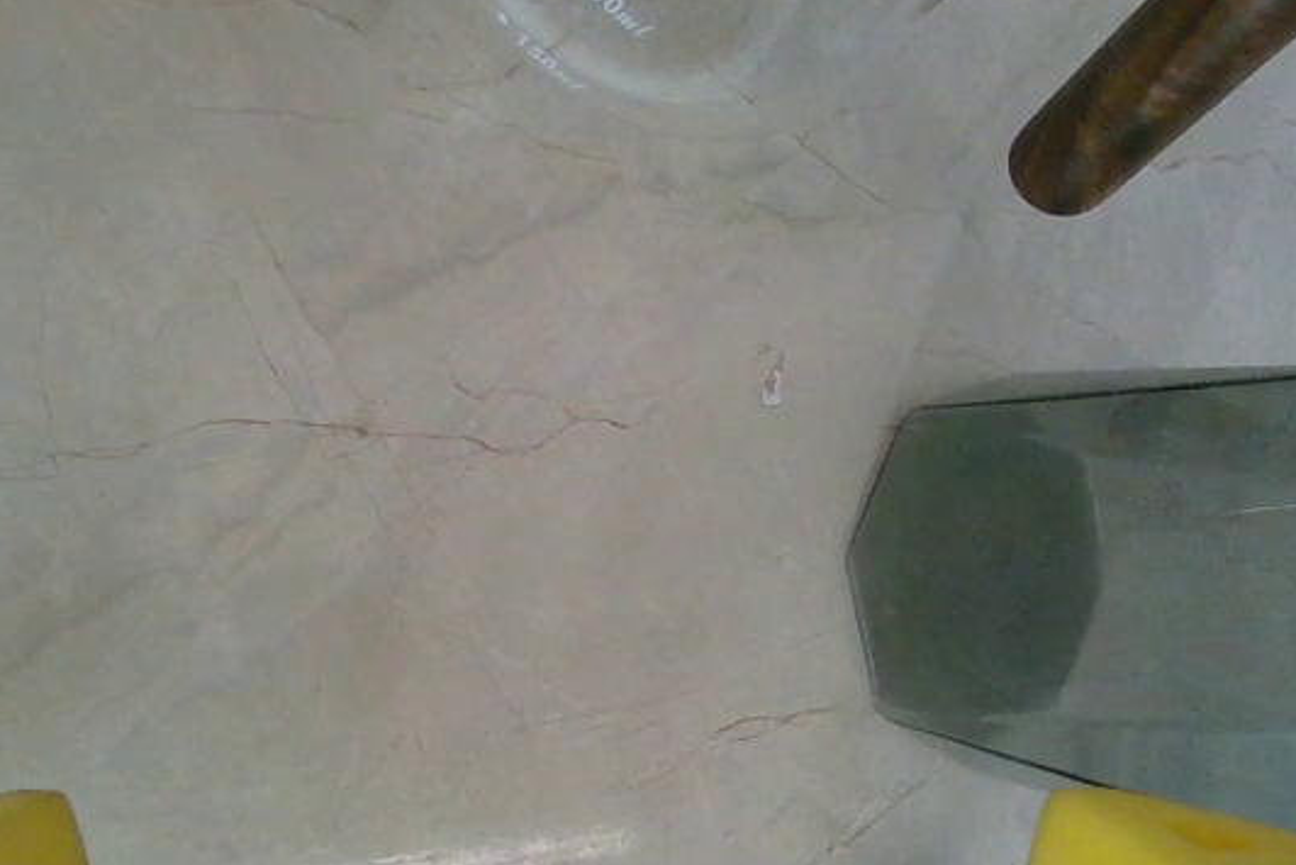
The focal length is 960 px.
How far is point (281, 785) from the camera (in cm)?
15.5
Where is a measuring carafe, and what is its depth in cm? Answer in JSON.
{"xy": [734, 1], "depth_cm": 19.5}
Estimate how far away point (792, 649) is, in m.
0.204
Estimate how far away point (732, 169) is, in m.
0.195
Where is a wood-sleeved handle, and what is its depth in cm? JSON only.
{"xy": [1226, 13], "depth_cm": 14.4}
